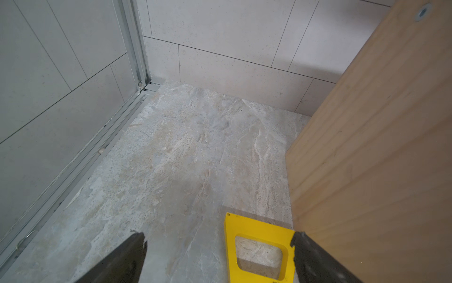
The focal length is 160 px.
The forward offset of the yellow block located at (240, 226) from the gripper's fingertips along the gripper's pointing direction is 7.5 centimeters.
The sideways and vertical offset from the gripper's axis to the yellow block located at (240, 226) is 2.7 centimeters right and 8.4 centimeters down.
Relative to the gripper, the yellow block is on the right.
